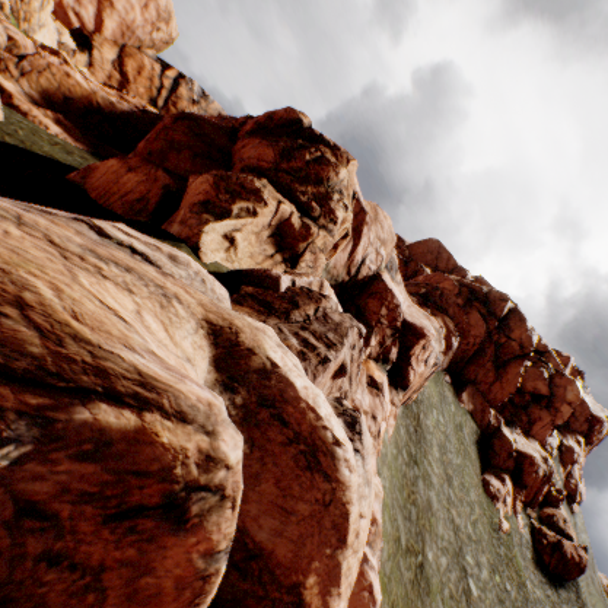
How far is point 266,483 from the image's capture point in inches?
226

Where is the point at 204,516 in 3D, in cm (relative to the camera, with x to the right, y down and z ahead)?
(-79, 172, 366)

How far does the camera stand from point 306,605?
5597 millimetres

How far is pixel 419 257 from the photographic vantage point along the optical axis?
230 ft

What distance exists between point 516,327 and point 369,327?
33.3m

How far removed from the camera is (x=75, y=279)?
182 inches

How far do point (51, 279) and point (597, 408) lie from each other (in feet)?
293

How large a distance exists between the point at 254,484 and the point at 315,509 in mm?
879

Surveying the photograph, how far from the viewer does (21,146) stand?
2651 cm

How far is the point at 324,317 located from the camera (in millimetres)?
13271

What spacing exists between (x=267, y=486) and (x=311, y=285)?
1021cm

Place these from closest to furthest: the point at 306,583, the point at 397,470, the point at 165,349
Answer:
1. the point at 165,349
2. the point at 306,583
3. the point at 397,470

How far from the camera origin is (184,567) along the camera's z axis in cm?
368

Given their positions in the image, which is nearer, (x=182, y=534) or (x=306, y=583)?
(x=182, y=534)

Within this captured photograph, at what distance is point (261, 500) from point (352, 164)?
54.2 feet

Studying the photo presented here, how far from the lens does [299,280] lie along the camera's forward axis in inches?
562

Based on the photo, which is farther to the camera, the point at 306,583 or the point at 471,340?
the point at 471,340

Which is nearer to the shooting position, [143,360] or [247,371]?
[143,360]

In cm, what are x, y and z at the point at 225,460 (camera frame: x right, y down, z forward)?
(-62, 126, 367)

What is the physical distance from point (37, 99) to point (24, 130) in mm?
8968

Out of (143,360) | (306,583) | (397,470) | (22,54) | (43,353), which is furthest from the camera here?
(22,54)

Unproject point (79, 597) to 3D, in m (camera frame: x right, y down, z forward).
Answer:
(-1.72, 2.26, 3.51)

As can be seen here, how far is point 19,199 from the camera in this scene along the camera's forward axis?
608 inches
